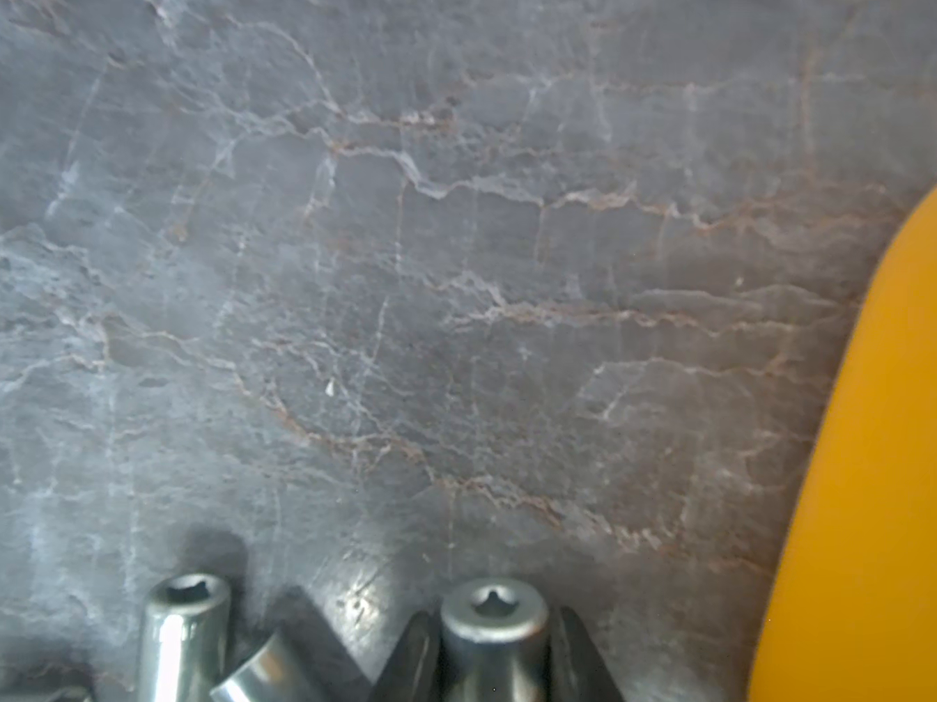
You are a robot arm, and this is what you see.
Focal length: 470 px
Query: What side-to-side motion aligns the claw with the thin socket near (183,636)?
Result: left: 2.3 inches
